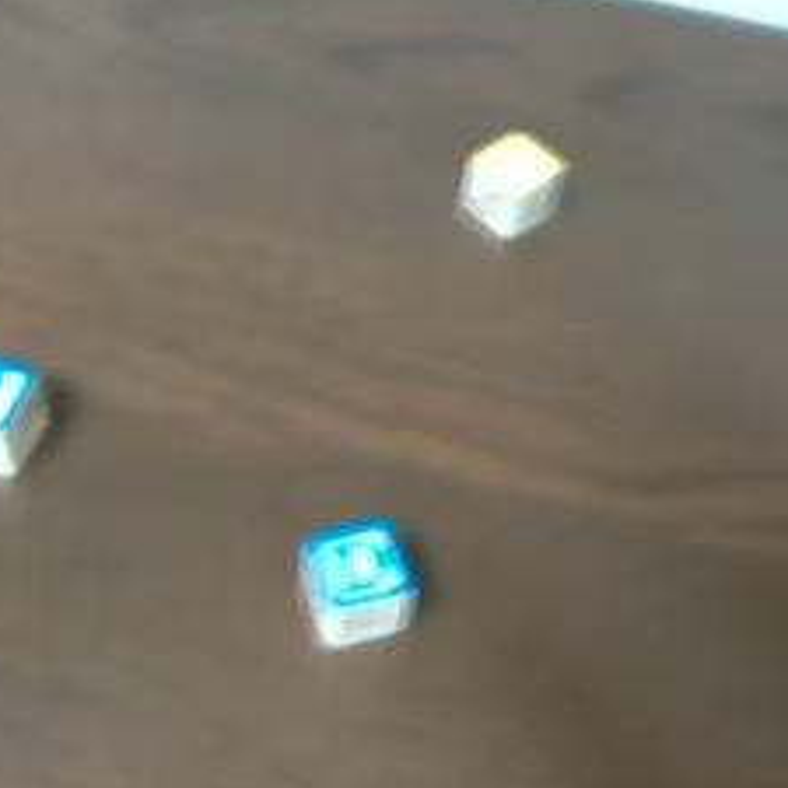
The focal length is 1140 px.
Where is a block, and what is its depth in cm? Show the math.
Location: (362, 583)
Edge pixels: (343, 526), (374, 638)
Size in the image = √((374 − 343)² + (638 − 526)²) = 116 px
Actual size ≈ 4.0 cm
Distance = focal length × actual size / size in the image = 1140 × 4.0 / 116 = 39.3 cm
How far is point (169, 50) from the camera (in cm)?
56.6
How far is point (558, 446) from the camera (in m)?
0.460
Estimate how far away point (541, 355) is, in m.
0.484
